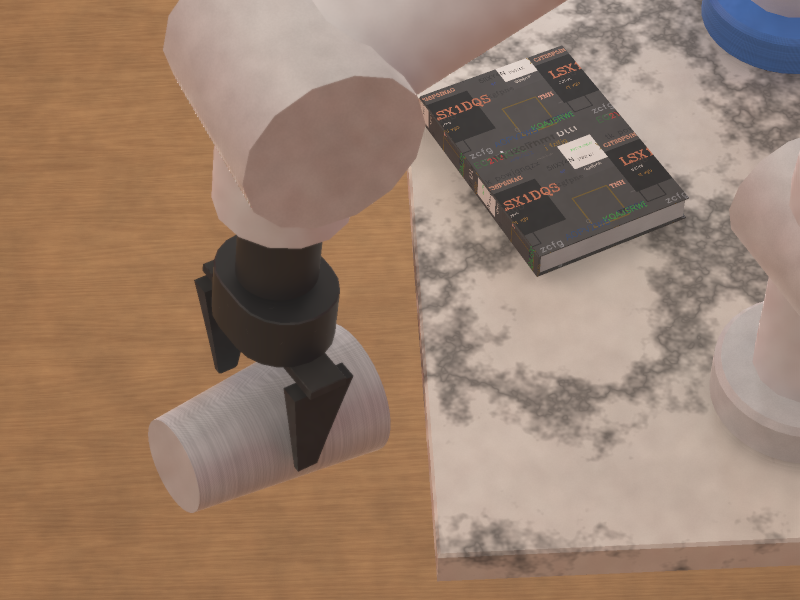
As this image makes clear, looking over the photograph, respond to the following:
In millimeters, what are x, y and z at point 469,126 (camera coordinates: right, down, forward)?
(50, -124, 1464)

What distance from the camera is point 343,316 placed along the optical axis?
2.300 meters

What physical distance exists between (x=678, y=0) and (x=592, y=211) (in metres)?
0.257

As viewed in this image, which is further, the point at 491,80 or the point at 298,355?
the point at 491,80

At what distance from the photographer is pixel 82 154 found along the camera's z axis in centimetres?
246.7

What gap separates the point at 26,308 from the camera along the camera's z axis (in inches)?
90.90

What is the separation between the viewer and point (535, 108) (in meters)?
1.476

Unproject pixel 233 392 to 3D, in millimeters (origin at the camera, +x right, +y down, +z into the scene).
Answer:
(-87, 48, 1071)

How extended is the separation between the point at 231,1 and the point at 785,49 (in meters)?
0.701

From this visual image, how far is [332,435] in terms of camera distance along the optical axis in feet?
3.546

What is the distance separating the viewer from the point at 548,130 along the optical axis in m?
1.462

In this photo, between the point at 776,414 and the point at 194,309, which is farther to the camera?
the point at 194,309

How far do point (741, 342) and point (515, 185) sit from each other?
0.207 meters

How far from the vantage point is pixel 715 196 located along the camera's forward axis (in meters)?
1.448

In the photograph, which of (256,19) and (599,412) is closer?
(256,19)

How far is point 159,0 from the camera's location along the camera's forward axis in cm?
264.8

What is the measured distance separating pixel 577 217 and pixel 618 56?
7.50 inches
